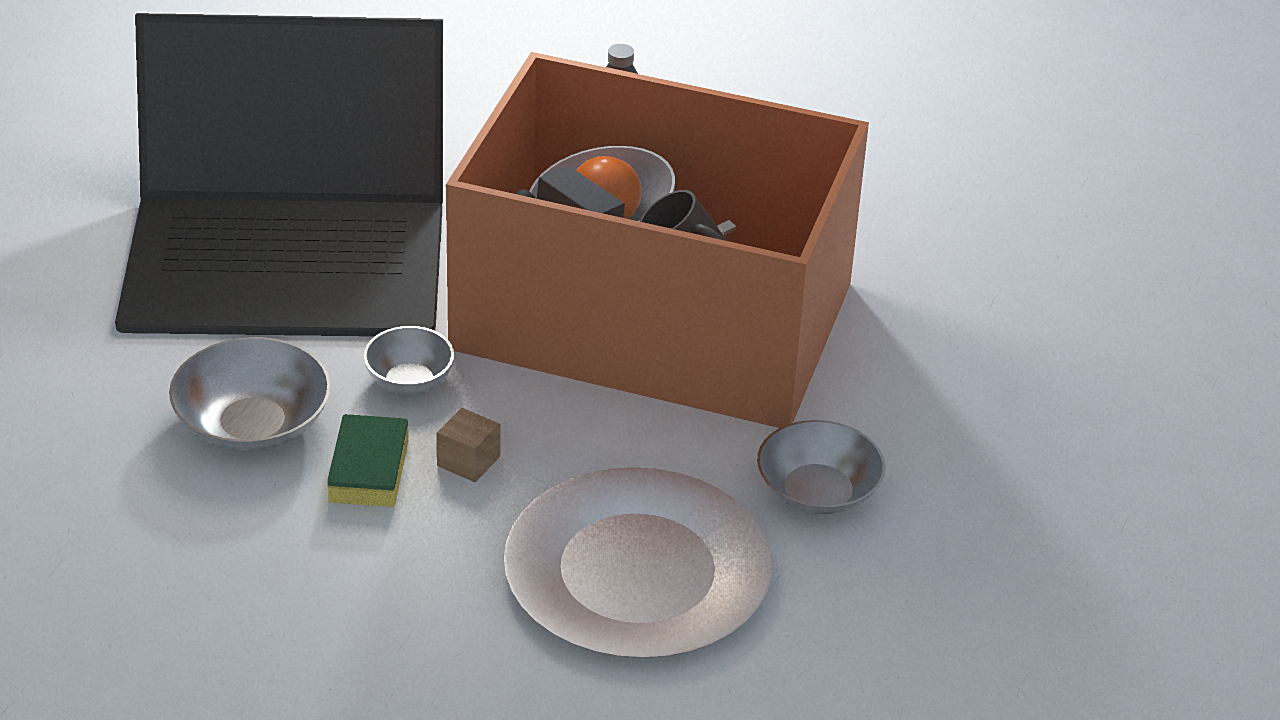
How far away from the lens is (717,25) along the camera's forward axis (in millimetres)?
3265

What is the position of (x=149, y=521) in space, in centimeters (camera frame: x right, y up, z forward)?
(-48.5, -16.0, 254.3)

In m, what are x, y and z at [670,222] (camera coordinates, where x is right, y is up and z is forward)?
(0.032, 0.143, 2.675)

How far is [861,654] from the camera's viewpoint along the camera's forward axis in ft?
8.007

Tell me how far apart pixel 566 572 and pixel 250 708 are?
33.9 centimetres

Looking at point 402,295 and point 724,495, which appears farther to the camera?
point 402,295

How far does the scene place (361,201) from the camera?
2.935m

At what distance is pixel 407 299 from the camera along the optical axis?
280.3 cm

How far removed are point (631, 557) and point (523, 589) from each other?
0.119 meters

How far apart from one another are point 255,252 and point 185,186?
0.136 metres

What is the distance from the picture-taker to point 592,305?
2.658 metres

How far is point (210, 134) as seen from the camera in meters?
2.907

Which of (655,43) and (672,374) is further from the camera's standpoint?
(655,43)

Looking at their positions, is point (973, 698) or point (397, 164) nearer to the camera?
point (973, 698)

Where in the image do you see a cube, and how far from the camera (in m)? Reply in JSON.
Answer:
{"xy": [468, 444], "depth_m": 2.577}

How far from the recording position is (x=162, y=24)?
2872 mm

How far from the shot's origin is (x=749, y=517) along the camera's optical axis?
2.556m

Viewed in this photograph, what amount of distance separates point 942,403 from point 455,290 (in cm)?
52.8
